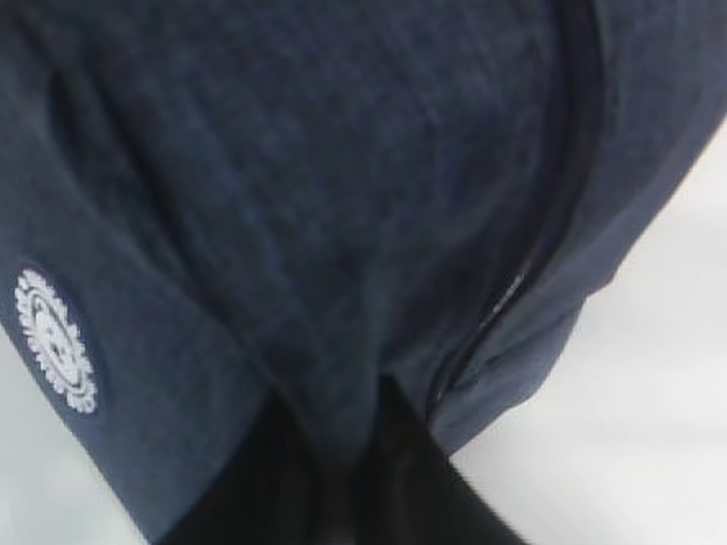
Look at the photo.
true distance the spot at pixel [606, 333] to the spot at pixel [469, 445] (cm): 6.2
direct distance the spot at pixel [279, 470]–the spot at pixel [395, 400] (cm): 2.3
distant one of the spot at pixel [395, 400], the spot at pixel [606, 333]: spot at pixel [606, 333]
the spot at pixel [685, 228]/the spot at pixel [279, 470] closer to camera: spot at pixel [279, 470]
